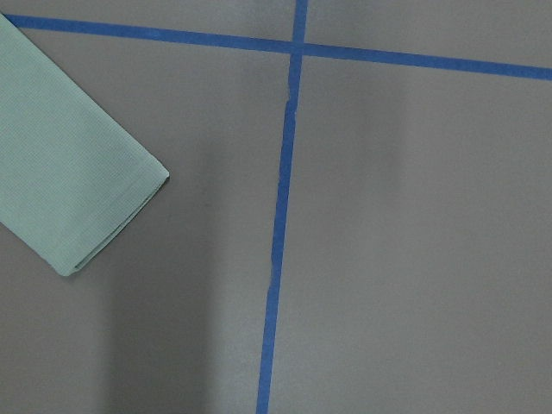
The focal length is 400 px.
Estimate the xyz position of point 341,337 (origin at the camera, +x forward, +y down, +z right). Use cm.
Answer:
(34.1, 11.3, 5.5)

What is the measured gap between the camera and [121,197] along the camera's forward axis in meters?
0.334

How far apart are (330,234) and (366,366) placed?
0.118m

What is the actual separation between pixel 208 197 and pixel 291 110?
102 mm

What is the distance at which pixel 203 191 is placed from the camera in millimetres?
336

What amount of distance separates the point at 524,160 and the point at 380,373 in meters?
0.221

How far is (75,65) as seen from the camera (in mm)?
332

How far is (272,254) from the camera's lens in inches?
13.34

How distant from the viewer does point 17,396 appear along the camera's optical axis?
33.6 centimetres

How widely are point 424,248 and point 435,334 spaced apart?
0.074 metres

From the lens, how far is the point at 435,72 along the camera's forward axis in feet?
1.111

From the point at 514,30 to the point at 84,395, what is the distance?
0.480 metres

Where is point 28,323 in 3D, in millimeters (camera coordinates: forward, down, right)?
(335, 99, -210)

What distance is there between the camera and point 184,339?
1.109 feet

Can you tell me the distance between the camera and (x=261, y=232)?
0.338m

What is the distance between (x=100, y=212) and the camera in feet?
1.096

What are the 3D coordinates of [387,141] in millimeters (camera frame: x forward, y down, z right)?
(339, -54, 94)

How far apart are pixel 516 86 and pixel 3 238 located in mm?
453
